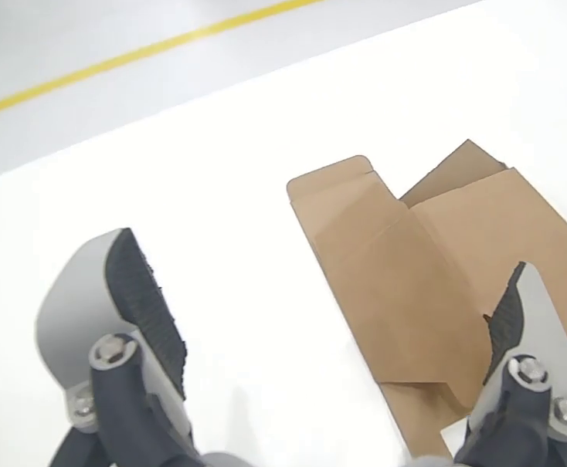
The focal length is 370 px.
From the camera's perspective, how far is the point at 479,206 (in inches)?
8.54

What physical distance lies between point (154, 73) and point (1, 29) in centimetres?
125.4

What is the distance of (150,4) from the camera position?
79.47 inches

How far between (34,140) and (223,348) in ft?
5.432

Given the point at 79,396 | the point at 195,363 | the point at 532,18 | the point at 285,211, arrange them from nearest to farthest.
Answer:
the point at 79,396
the point at 195,363
the point at 285,211
the point at 532,18

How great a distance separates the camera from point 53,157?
40.5 cm

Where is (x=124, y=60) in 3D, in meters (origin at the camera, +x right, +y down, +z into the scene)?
(-0.718, -0.783, 1.745)

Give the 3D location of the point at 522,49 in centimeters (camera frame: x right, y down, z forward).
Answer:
(26.2, -20.4, 37.8)

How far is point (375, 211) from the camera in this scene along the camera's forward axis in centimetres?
24.5

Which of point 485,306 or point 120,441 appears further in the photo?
point 485,306

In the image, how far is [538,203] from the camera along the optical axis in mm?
211

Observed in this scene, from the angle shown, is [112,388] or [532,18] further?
[532,18]

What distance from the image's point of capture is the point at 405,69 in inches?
15.35

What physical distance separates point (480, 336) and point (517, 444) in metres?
0.132

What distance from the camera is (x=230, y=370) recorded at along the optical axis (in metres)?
0.244

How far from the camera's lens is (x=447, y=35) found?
41.2cm

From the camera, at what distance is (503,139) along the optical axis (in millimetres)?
316

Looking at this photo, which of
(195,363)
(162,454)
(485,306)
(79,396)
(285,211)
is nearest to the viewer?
(162,454)

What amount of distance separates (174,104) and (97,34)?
2.716 ft

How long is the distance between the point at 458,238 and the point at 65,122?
174.0 centimetres

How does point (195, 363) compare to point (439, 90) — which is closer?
point (195, 363)

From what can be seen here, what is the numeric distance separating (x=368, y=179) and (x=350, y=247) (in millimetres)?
82

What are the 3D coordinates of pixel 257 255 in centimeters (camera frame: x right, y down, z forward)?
(-2.0, 1.8, 29.3)
